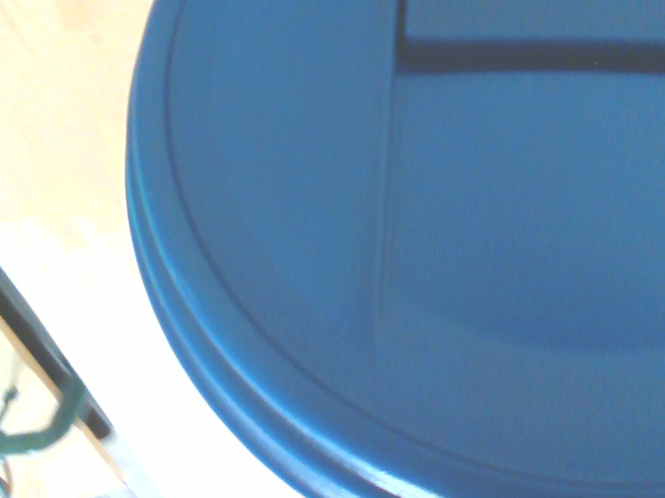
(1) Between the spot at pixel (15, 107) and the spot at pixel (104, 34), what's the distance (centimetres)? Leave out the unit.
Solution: 6.5
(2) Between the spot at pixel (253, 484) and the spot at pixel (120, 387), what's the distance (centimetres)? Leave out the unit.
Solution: 14.0
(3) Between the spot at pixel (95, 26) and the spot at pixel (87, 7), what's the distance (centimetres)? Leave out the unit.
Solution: 1.0
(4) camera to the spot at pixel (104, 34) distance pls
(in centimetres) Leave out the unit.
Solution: 34.2
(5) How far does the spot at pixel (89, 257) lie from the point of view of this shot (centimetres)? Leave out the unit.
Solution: 42.0
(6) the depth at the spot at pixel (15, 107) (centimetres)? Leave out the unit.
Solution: 36.3
